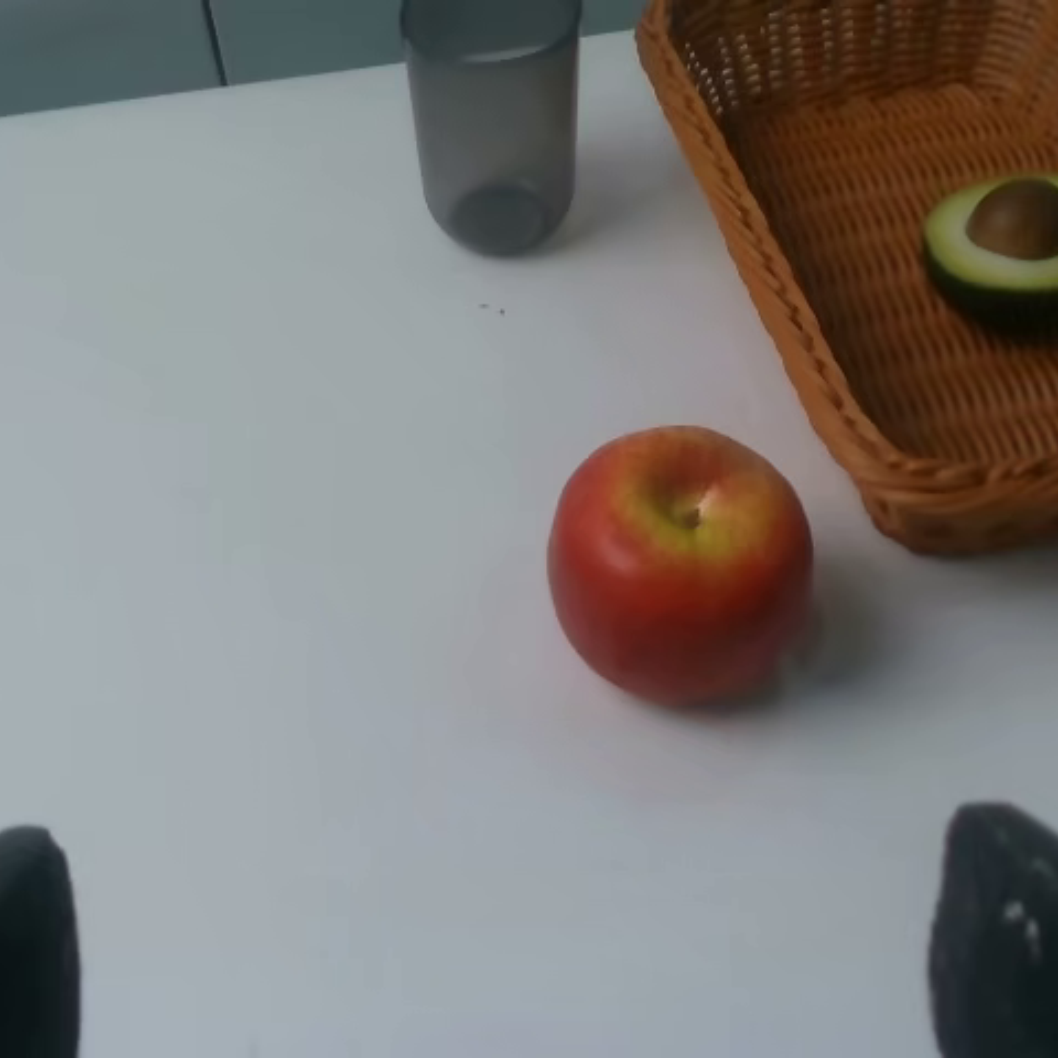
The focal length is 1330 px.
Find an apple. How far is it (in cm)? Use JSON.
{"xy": [679, 565], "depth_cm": 39.0}
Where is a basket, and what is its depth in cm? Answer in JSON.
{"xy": [999, 519], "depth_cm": 42.1}
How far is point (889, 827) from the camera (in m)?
0.40
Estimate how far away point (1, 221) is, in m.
0.61
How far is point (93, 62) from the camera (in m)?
0.73
